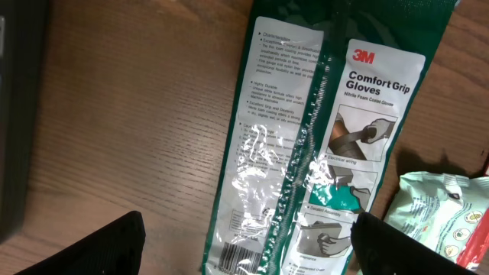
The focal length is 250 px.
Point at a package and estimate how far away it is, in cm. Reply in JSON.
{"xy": [338, 53], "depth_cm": 17.7}
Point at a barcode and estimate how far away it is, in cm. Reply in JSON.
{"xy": [238, 260], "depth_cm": 22.9}
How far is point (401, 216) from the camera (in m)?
0.205
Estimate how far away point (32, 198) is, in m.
0.238
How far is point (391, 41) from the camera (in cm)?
17.6
